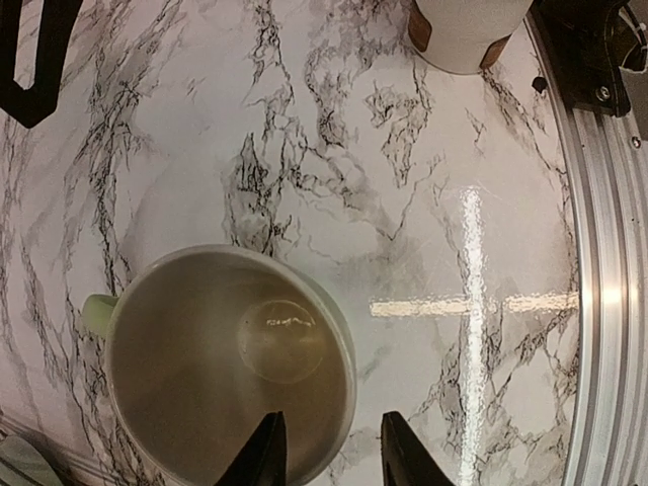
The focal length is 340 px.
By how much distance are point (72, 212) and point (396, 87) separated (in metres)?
0.255

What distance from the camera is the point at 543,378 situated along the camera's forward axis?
175 millimetres

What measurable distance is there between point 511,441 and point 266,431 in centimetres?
17.6

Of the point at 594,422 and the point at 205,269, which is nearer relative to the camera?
the point at 205,269

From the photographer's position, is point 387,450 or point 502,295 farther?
point 502,295

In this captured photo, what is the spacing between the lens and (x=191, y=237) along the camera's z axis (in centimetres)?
20.2

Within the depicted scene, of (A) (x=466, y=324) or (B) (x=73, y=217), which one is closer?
(A) (x=466, y=324)

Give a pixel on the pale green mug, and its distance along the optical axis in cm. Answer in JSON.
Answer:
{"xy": [203, 375], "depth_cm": 14.1}

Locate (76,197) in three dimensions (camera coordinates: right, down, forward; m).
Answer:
(-0.197, -0.041, 0.214)

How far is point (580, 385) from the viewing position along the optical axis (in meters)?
0.172

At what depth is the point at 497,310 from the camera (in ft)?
0.601

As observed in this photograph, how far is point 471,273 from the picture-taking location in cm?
18.7

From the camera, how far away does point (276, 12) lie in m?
0.222

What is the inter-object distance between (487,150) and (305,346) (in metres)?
0.163

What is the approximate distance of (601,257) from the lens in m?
0.181

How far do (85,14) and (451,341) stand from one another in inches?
18.22

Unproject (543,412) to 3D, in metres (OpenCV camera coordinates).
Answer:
(0.136, 0.103, 0.172)

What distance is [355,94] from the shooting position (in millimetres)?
206
